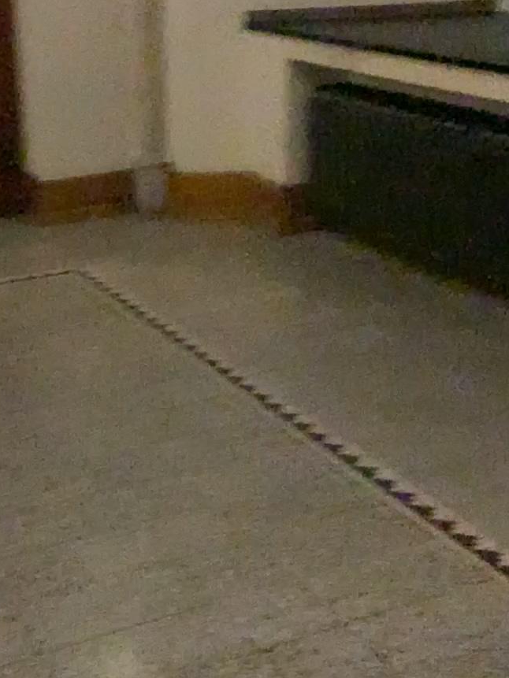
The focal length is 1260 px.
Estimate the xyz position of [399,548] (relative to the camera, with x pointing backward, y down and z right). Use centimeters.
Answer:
(-297, 48, 33)

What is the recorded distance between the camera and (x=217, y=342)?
4.22m

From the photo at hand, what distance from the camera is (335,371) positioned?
3989mm

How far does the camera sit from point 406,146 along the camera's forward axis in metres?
4.87

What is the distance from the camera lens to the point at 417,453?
11.3 ft

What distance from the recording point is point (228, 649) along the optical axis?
2601mm

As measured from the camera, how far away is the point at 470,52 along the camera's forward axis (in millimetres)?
4665

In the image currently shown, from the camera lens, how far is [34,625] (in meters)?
2.68

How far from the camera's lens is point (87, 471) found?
335 centimetres

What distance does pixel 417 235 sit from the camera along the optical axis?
494 centimetres
